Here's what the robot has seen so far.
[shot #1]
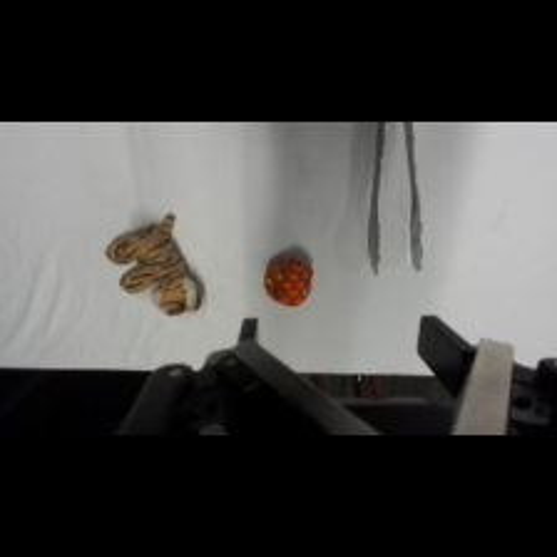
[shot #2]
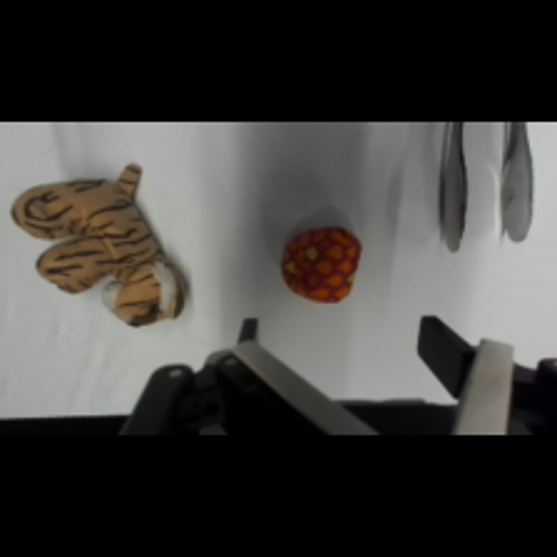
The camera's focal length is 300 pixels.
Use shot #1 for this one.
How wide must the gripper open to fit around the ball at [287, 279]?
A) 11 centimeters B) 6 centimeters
B

